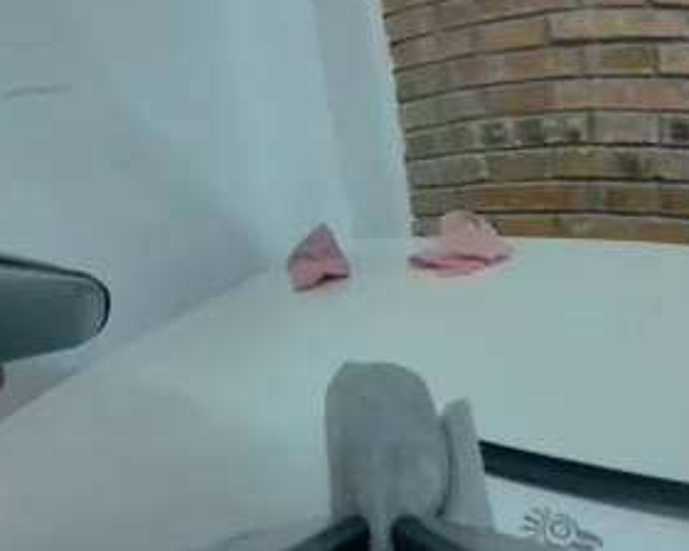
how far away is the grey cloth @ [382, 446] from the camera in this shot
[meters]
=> 0.110
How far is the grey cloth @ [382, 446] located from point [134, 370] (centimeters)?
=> 28.4
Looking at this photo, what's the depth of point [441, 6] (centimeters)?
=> 61.1
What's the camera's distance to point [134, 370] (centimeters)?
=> 30.8
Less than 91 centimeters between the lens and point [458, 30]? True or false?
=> True.
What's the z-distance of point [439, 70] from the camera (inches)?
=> 25.8
